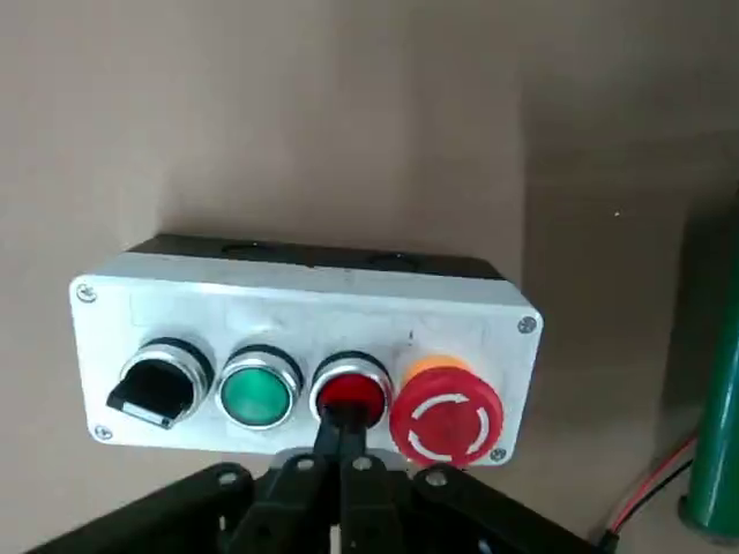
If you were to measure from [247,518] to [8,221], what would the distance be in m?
0.21

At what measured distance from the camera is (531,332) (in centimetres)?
16.5

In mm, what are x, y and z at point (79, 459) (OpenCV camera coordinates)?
(-168, 102, 255)

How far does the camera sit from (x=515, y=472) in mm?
267

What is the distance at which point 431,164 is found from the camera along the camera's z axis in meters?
0.21

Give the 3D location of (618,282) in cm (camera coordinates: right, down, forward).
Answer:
(12.7, -0.1, 22.9)

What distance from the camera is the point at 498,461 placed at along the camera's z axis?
184 millimetres

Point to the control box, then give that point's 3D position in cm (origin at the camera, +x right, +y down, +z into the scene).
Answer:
[303, 350], at (-2.5, 2.4, 16.3)

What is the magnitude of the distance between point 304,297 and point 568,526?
0.24m

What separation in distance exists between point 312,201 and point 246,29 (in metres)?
0.08

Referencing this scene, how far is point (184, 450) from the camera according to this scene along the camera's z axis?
0.25 m

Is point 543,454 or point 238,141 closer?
point 238,141

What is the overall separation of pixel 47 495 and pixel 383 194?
0.864 ft

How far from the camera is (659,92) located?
0.20 meters

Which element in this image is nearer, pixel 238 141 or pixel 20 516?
pixel 238 141

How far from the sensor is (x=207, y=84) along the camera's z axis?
0.639ft

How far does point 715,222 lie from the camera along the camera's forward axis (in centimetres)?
22.0

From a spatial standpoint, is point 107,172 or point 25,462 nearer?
point 107,172
